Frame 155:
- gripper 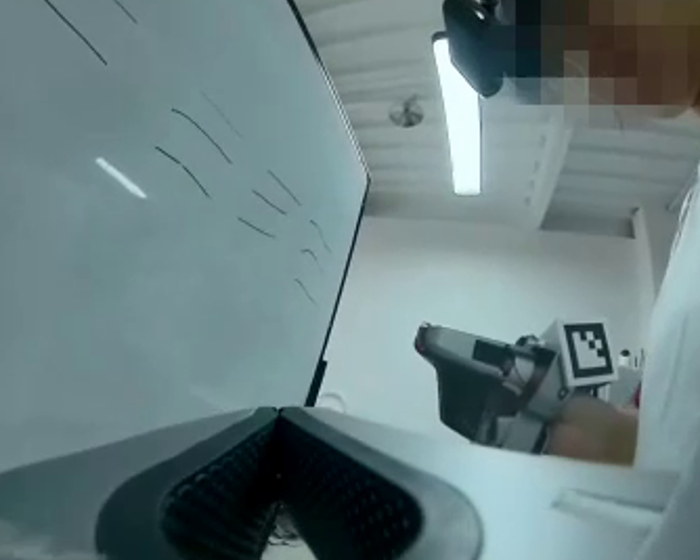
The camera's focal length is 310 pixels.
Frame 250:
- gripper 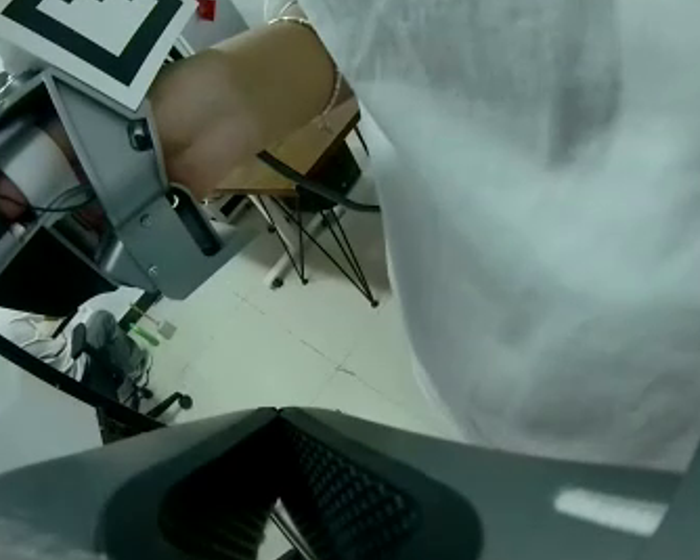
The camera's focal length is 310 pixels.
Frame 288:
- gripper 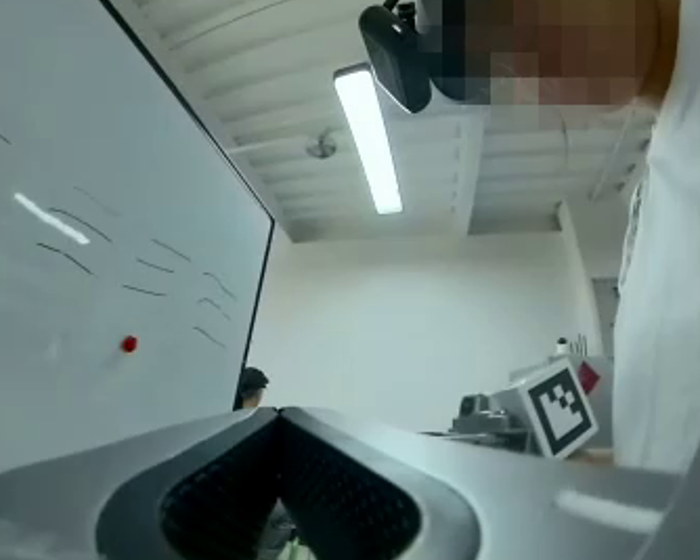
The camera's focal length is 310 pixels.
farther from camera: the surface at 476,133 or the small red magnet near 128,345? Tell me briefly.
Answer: The surface at 476,133 sits farther back.
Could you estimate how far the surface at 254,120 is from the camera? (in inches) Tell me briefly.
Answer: Somewhere near 82 inches.
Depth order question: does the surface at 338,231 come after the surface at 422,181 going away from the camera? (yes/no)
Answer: Yes.
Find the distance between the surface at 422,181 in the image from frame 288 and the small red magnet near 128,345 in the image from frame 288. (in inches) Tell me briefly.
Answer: My estimate is 104 inches.
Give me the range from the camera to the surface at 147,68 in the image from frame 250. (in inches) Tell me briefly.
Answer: I'd estimate 4 inches.
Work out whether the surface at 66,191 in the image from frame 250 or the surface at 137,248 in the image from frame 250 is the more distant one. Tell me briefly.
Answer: That's the surface at 137,248 in the image from frame 250.
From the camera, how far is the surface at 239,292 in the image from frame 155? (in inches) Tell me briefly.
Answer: It's about 20 inches away.
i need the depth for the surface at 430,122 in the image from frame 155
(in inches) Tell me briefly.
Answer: Its depth is about 88 inches.
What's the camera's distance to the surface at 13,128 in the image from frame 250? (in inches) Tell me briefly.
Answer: Its depth is about 3 inches.
